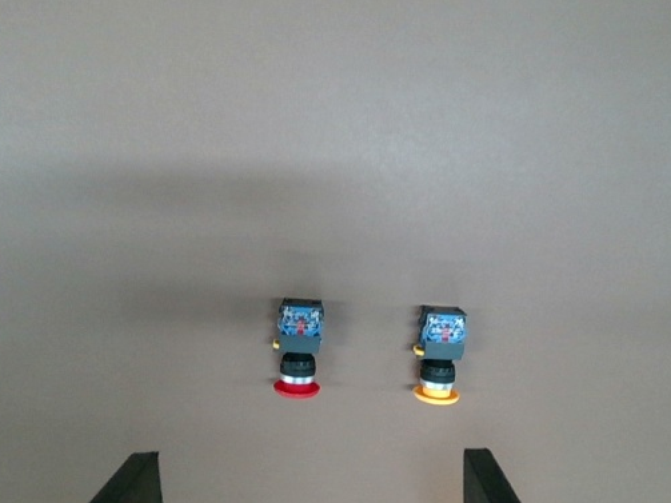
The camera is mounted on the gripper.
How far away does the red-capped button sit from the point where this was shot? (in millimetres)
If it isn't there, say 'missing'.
~411 millimetres
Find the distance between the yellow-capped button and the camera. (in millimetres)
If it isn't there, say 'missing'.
~412 millimetres
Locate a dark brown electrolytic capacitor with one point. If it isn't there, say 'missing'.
missing
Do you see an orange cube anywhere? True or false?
false
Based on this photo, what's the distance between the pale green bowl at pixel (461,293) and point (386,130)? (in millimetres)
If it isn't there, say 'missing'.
missing
